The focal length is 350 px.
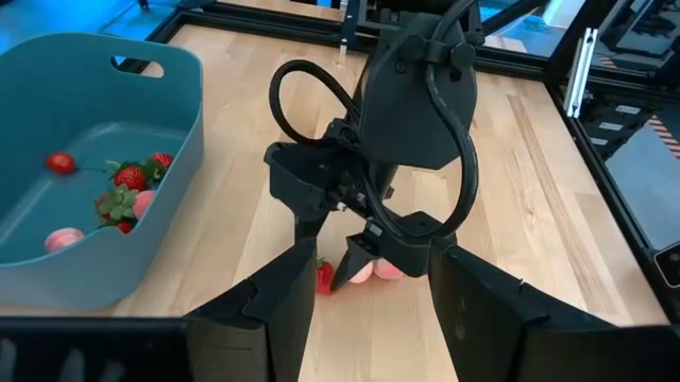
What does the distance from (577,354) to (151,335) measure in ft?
0.17

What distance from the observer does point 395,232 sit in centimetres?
24.5

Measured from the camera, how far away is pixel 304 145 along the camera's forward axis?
26.1 centimetres

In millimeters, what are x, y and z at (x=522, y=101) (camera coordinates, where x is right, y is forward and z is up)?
(329, 627, 171)

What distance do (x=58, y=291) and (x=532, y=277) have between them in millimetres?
447

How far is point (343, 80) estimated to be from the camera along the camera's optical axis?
59.4cm

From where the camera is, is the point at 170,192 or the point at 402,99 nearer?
the point at 402,99

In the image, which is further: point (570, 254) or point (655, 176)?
point (655, 176)

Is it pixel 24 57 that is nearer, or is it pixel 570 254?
pixel 24 57

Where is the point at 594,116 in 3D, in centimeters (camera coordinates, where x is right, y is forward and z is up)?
(52.2, 70.7, 16.3)

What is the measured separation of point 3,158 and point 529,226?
0.59m

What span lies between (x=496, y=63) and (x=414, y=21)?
1.920 ft

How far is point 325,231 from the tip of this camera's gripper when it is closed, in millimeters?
284

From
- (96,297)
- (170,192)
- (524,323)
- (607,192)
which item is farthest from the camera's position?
(607,192)

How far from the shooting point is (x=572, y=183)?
19.63 inches

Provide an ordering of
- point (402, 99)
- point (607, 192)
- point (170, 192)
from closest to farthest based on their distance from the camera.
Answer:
point (402, 99), point (170, 192), point (607, 192)

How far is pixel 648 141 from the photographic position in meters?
0.63

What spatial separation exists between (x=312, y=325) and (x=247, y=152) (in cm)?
24.4

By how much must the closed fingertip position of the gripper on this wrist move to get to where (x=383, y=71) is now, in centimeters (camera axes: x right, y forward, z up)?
(1.1, 6.9, 8.3)

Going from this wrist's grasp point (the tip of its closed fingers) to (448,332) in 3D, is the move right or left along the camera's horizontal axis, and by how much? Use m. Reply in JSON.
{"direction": "right", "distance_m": 0.017}

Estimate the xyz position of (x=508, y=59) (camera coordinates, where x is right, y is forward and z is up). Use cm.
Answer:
(33.5, 69.0, 27.2)

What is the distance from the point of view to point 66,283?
24.8 centimetres

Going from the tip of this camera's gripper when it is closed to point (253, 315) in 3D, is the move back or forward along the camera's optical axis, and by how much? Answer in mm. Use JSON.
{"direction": "back", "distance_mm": 49}

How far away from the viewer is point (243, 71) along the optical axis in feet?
1.89

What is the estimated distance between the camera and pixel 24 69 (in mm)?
353

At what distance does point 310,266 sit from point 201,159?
0.38 meters

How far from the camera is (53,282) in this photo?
0.24 m
